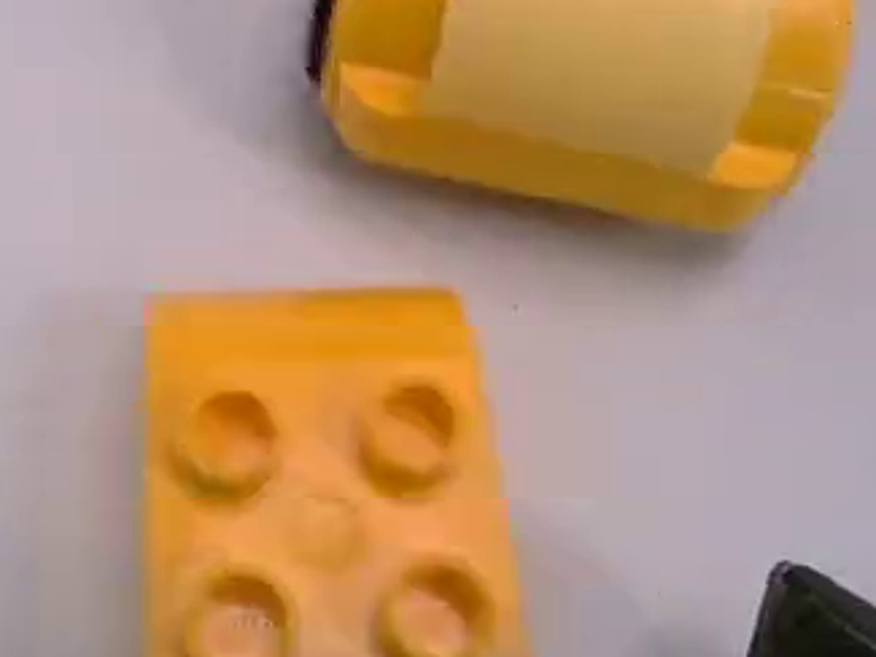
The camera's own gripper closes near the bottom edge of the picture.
* **TCP centering move for the little yellow block at (340, 593) (inches):** 0.1 to the right, then 0.4 up
* **distance from camera to the little yellow block at (340, 593) (inches):** 3.4
